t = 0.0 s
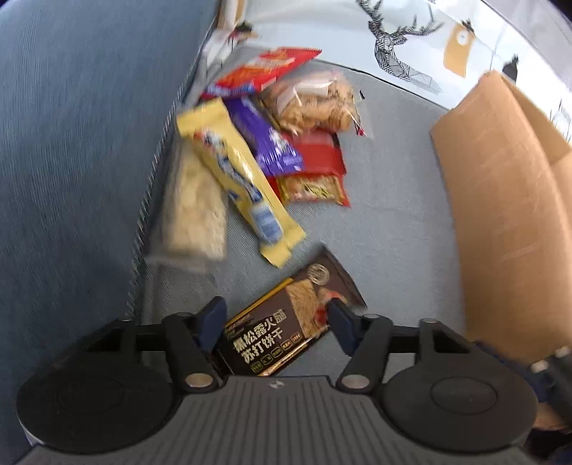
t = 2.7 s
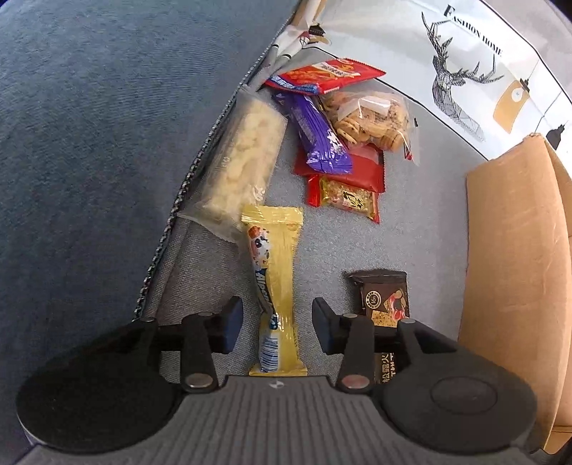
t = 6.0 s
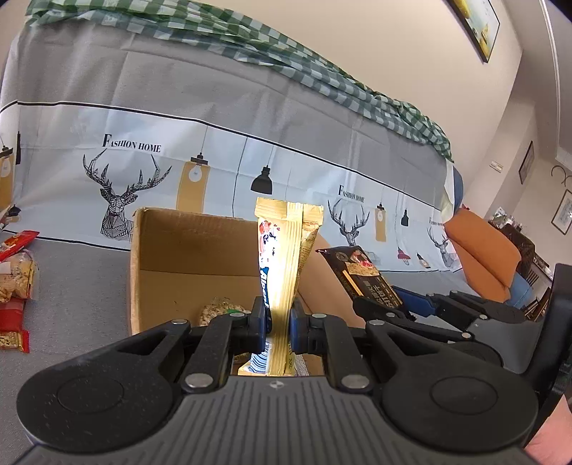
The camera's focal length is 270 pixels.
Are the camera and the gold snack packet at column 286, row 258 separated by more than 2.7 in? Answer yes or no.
yes
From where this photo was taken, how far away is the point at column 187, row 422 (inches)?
1.7 in
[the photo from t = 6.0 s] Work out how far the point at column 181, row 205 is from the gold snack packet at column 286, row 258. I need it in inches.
17.7 in
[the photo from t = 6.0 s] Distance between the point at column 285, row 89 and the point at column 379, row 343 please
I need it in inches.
24.8 in
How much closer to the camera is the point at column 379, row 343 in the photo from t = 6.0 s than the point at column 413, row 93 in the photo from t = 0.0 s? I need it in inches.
8.8 in
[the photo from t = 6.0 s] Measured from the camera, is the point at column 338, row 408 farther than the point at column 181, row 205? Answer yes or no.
no
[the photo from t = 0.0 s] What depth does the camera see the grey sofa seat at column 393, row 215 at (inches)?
8.8 in
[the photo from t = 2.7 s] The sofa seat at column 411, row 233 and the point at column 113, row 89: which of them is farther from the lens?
the sofa seat at column 411, row 233
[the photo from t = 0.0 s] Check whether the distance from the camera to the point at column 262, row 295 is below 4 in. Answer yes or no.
no
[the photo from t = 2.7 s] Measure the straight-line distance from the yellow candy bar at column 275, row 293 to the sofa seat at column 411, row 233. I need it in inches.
6.3 in
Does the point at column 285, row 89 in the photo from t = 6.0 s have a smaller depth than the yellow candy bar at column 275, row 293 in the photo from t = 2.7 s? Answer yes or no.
no
